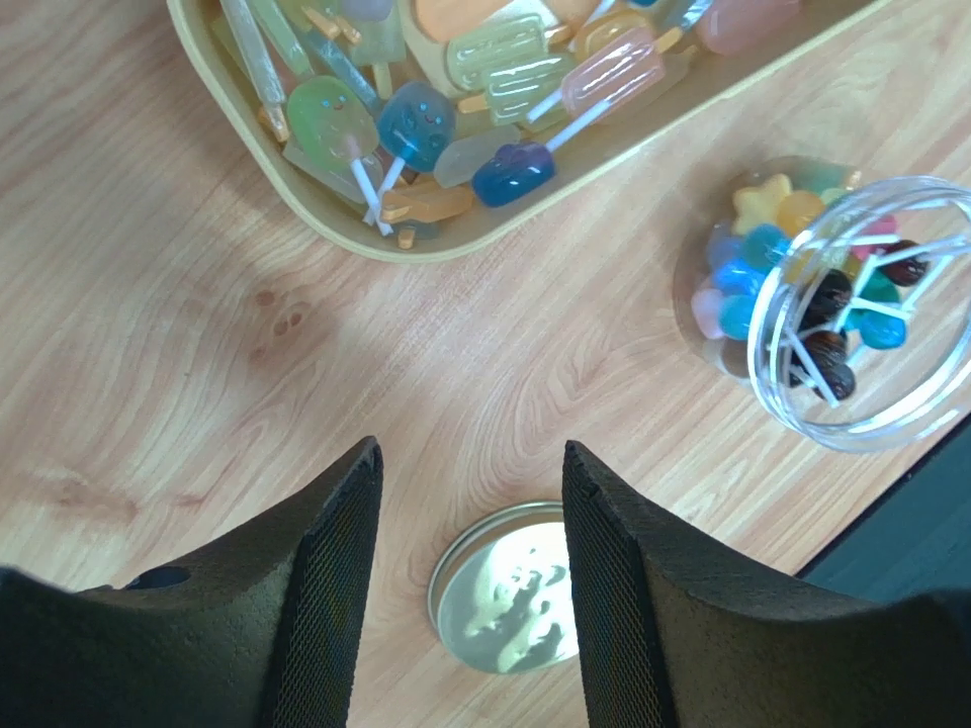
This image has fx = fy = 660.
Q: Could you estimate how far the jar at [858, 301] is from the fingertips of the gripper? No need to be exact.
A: 15cm
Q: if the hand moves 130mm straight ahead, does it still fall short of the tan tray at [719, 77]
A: no
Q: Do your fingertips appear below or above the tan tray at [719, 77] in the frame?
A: below
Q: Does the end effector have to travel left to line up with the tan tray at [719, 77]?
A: no
